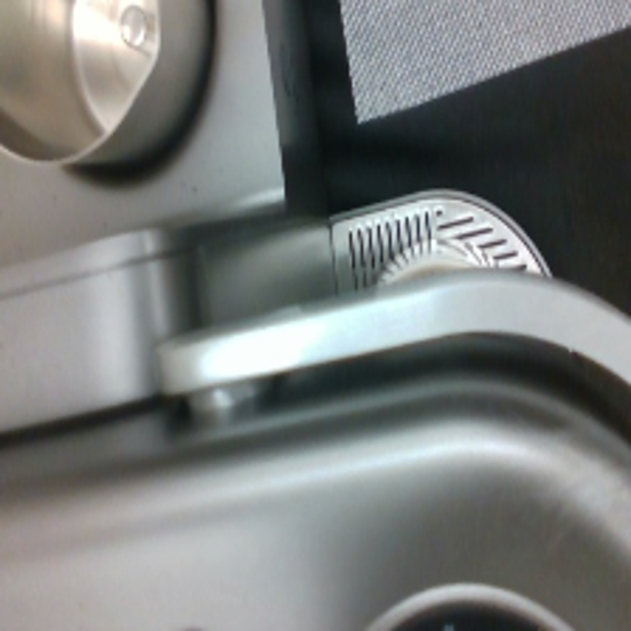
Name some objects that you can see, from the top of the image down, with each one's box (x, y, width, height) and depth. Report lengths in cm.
1. gray woven mat: [341, 0, 290, 124], 41.8 cm
2. silver metal cup: [0, 0, 211, 163], 35.2 cm
3. metal drain cover: [332, 192, 217, 101], 40.1 cm
4. silver metal sink: [0, 335, 631, 296], 12.5 cm

